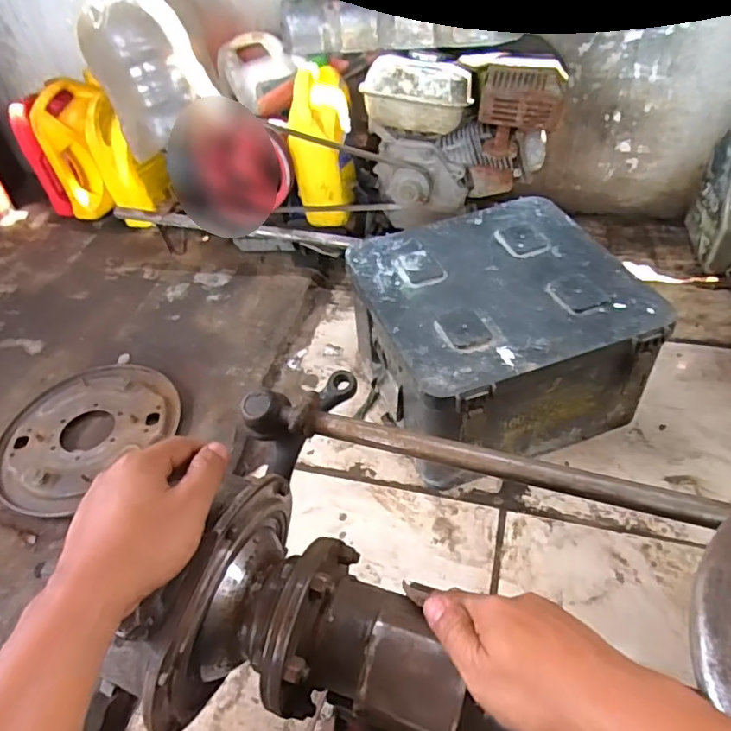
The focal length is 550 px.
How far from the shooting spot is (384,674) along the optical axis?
34.4 cm

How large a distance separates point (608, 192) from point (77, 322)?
1.153m

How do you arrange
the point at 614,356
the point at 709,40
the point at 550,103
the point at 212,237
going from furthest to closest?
the point at 212,237 > the point at 709,40 > the point at 550,103 > the point at 614,356

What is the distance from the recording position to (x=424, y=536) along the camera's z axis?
2.556 ft

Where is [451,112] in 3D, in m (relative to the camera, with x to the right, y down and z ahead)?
(0.146, -0.430, 0.936)

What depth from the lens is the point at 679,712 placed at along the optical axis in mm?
249

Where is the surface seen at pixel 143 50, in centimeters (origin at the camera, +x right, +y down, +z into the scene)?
(-39.2, -55.5, 96.8)

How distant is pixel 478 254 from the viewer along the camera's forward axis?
33.69 inches

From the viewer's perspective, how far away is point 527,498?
81.0 cm

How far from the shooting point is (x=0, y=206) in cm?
132.6

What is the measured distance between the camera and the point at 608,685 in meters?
0.264

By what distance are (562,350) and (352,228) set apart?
0.631 meters

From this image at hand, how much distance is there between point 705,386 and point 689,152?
0.493 m

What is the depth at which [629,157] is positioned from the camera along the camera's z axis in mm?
1121

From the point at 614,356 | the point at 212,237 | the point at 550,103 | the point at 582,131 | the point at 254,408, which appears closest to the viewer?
the point at 254,408

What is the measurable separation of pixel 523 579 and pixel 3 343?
1054 mm

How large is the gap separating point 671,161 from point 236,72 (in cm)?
89.7

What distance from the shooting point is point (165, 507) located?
32.3 cm

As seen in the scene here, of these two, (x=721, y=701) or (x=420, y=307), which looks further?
(x=420, y=307)

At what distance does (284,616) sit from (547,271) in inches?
24.78

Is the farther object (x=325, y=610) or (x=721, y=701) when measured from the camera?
(x=325, y=610)

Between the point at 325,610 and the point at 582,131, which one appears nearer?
the point at 325,610

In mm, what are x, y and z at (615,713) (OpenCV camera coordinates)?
(117, 163, 257)
